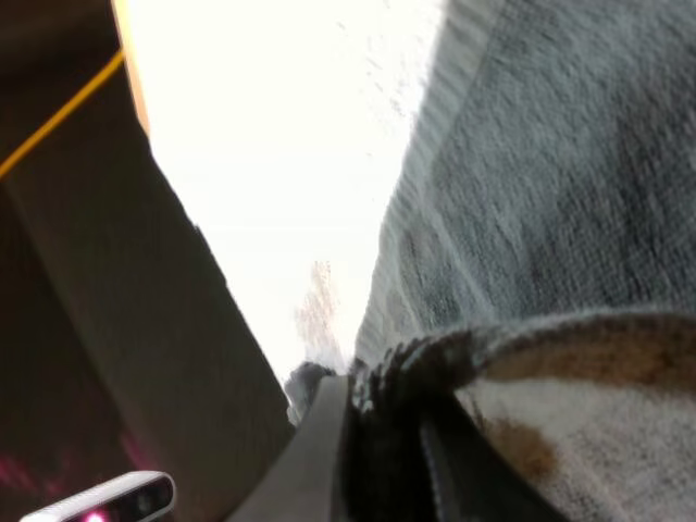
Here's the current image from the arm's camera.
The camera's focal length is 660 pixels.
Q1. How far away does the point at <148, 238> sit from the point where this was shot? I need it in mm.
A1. 1067 mm

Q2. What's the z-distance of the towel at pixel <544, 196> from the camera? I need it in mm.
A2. 177 mm

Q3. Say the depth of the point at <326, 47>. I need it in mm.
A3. 259 mm

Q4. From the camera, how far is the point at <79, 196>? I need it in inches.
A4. 41.1 in

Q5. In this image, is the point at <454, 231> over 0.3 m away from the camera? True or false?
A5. false

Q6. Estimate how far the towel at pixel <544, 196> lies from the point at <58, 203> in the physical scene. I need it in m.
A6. 1.009 m

